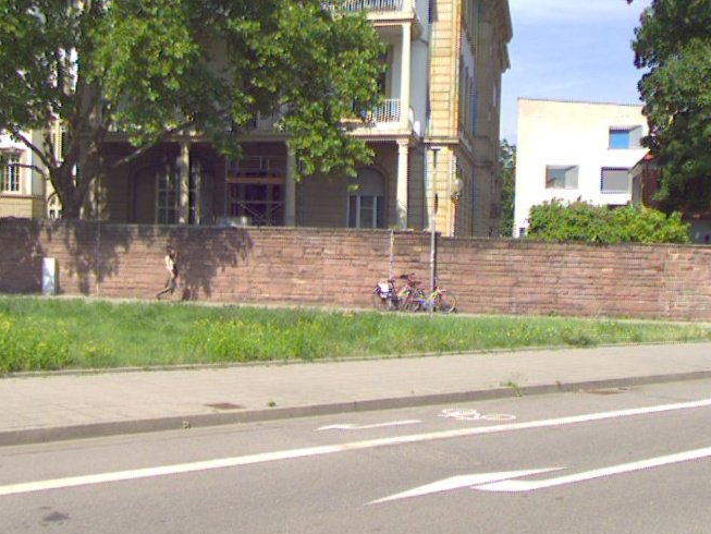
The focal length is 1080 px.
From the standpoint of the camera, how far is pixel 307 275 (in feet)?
106

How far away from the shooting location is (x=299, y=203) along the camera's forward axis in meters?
45.4

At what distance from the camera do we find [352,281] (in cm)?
3217

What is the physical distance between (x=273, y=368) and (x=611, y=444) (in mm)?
5531

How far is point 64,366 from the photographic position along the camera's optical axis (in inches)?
511

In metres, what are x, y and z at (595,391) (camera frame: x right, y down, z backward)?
(3.19, 1.62, -14.96)

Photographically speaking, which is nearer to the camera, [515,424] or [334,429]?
[334,429]

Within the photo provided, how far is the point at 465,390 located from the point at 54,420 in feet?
18.6

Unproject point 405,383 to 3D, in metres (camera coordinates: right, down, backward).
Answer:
(0.61, 1.42, -13.79)

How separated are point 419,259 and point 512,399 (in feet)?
60.7

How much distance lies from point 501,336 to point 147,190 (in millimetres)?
30190

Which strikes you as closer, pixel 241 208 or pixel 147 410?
pixel 147 410

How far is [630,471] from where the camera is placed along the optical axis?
28.6 ft

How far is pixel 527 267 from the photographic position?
32234mm

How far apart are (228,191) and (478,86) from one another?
16.0m

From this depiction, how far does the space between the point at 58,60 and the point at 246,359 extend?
63.0ft

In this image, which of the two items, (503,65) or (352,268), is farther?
(503,65)

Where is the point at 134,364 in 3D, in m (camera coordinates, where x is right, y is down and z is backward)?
(-2.84, 1.20, -13.62)

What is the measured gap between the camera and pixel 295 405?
457 inches

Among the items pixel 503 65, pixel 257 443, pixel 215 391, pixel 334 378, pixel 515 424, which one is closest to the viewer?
pixel 257 443

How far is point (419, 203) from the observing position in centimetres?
4460

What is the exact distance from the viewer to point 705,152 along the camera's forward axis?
2292 inches

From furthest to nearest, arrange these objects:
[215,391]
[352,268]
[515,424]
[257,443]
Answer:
[352,268], [215,391], [515,424], [257,443]
